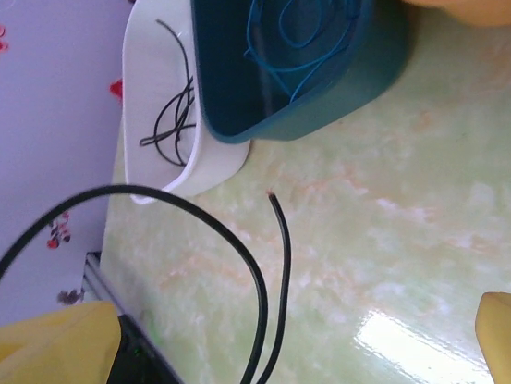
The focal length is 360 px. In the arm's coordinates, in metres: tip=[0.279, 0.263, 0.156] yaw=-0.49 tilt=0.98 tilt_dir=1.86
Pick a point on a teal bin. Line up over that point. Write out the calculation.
Teal bin: at (361, 72)
Spot straight below the gripper: (490, 274)
Offset right in the picture ≈ -0.037 m
Offset up in the picture ≈ 0.112 m
Picture right, in the arm's axes = (cos(yaw), sin(yaw)) = (cos(-0.49), sin(-0.49)) = (0.882, -0.471)
Picture up, in the arm's axes = (-sin(yaw), cos(yaw)) = (0.471, 0.882)
Move = offset right · picture right + offset up · picture up = -0.037 · (0.882, -0.471) + 0.112 · (0.471, 0.882) = (0.020, 0.116) m
Goal = tip + move = (0.279, 0.263) + (0.020, 0.116) = (0.299, 0.379) m
Distance to move = √(0.020² + 0.116²) = 0.118 m
Lined up to begin with (within 0.02 m)? 0.118 ≥ 0.02, so no
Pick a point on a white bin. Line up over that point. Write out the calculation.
White bin: at (144, 62)
Spot straight below the gripper: (490, 274)
Offset right in the picture ≈ -0.350 m
Offset up in the picture ≈ 0.245 m
Picture right, in the arm's axes = (cos(yaw), sin(yaw)) = (cos(-0.49), sin(-0.49)) = (0.882, -0.471)
Picture up, in the arm's axes = (-sin(yaw), cos(yaw)) = (0.471, 0.882)
Move = offset right · picture right + offset up · picture up = -0.350 · (0.882, -0.471) + 0.245 · (0.471, 0.882) = (-0.193, 0.381) m
Goal = tip + move = (0.279, 0.263) + (-0.193, 0.381) = (0.086, 0.644) m
Distance to move = √((-0.193)² + 0.381²) = 0.427 m
Lined up to begin with (within 0.02 m)? 0.427 ≥ 0.02, so no
